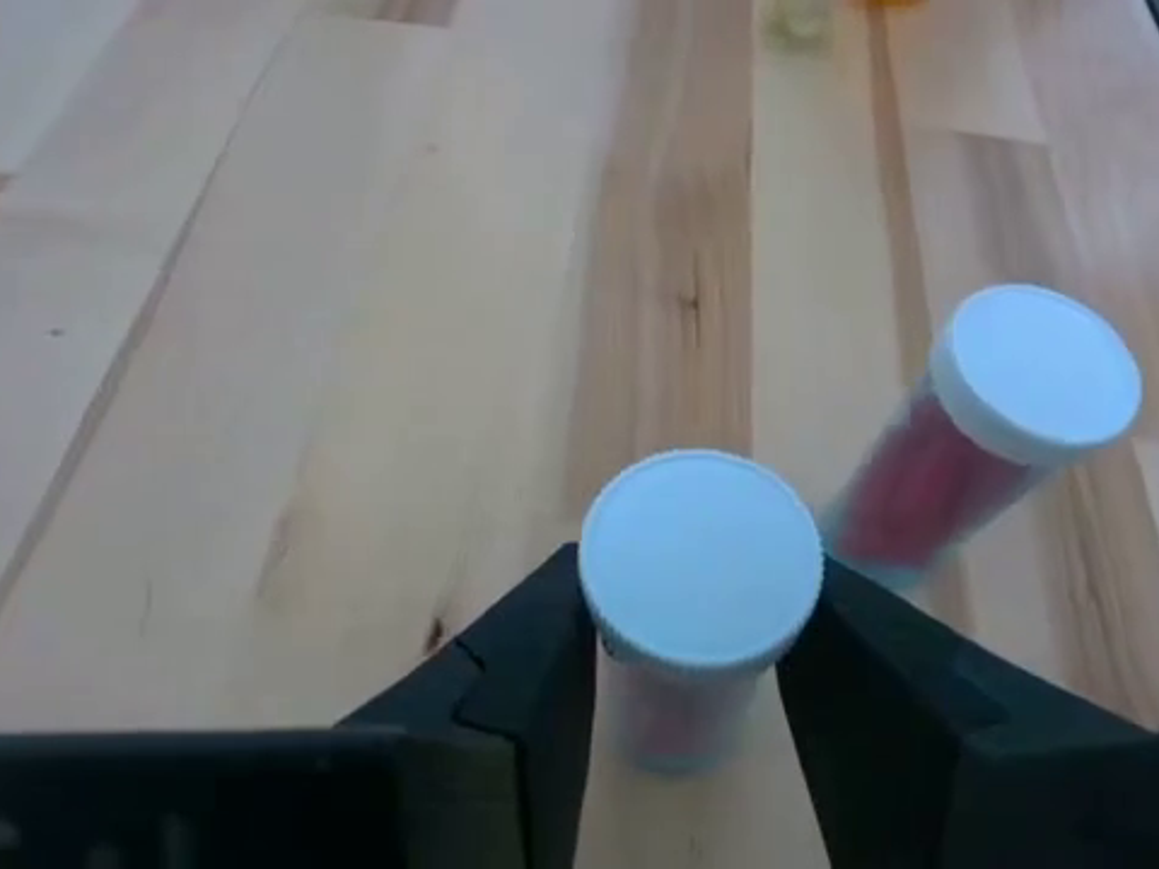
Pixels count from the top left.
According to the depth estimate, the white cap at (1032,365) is 10.2 cm from the camera.
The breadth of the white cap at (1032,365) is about 2.5 cm.
